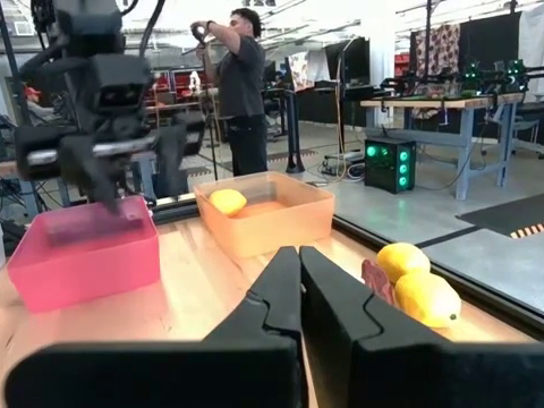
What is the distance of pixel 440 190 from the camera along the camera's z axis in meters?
3.36

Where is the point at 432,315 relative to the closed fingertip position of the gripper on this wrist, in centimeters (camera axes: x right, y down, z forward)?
(14.8, 9.0, 25.2)

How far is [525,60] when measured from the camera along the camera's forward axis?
12.535 feet

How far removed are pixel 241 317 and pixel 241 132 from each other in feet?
7.57

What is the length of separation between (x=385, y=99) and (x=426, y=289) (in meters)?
3.36

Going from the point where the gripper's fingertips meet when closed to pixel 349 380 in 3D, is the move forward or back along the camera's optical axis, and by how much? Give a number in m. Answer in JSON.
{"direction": "back", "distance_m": 0.047}

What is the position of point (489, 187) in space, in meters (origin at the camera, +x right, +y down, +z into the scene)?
(1.935, -0.147, 3.348)

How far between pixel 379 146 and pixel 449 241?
134.7 centimetres

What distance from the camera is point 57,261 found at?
43.8cm

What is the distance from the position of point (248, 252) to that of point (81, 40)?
0.34 metres

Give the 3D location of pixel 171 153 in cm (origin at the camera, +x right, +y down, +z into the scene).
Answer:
(-10.2, -5.1, 37.1)

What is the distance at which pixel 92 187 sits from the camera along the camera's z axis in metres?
0.33

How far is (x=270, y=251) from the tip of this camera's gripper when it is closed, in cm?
46.0

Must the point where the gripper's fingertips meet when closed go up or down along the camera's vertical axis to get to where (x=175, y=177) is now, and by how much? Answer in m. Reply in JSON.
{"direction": "up", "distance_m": 0.045}

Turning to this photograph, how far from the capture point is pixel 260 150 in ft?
7.85

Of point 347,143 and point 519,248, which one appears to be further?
point 347,143

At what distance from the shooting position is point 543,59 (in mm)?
3756

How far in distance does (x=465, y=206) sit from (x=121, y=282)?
9.873 feet

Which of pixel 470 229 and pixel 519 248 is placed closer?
pixel 519 248

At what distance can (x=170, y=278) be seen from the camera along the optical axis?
517mm

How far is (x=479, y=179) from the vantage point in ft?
11.73

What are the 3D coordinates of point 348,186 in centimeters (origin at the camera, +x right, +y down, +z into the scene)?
(77.2, -17.9, 378.1)

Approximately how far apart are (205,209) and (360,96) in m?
3.40

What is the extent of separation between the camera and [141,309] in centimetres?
44.5

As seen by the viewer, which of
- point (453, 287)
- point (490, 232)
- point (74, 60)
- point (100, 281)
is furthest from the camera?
point (490, 232)

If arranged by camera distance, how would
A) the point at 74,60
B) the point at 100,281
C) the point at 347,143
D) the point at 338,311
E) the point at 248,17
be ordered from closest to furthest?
the point at 338,311 → the point at 74,60 → the point at 100,281 → the point at 248,17 → the point at 347,143

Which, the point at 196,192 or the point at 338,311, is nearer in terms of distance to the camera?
the point at 338,311
